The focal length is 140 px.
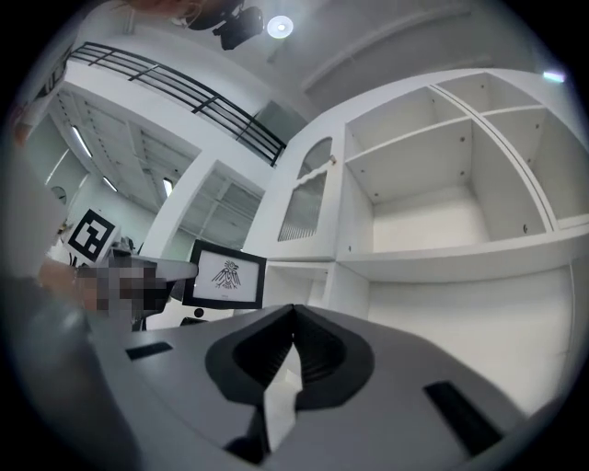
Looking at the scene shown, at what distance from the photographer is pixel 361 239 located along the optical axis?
1.277 feet

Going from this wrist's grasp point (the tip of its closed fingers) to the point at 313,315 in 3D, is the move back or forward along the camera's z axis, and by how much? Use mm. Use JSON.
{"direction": "back", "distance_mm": 21}

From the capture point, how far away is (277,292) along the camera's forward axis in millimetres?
473

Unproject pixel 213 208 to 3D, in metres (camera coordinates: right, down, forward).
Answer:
(-1.922, -0.640, 2.922)

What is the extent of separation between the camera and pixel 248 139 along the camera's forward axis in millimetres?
2103

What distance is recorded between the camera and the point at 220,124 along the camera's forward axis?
1.709 meters

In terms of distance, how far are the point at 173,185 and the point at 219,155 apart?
1.665 metres

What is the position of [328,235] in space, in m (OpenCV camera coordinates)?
(0.070, 0.000, 0.304)

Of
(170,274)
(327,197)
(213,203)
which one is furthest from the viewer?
(213,203)

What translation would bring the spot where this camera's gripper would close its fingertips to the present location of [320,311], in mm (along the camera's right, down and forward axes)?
(25, 3, -12)

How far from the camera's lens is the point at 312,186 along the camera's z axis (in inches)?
17.86

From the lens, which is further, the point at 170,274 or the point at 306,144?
the point at 306,144

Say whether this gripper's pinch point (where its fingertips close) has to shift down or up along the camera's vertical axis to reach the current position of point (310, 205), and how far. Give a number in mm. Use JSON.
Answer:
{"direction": "up", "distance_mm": 145}

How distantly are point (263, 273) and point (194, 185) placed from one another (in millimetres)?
1582

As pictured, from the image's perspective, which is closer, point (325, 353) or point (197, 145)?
point (325, 353)

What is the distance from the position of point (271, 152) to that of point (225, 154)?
105.9 cm

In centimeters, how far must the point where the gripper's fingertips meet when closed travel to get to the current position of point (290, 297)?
44.3

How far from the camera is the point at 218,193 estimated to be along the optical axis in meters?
2.416

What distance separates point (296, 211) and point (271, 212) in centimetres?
92.9

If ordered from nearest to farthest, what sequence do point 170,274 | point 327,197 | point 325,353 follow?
point 325,353 < point 170,274 < point 327,197

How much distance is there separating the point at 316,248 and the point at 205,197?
3.115 m

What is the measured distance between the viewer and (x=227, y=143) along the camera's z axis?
156.2 cm

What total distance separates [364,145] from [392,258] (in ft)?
2.064

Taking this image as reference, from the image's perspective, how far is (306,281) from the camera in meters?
0.572

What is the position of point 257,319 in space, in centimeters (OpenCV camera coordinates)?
(-2.5, 5.4, 7.9)

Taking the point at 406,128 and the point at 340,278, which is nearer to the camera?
the point at 340,278

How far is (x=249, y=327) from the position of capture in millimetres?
68
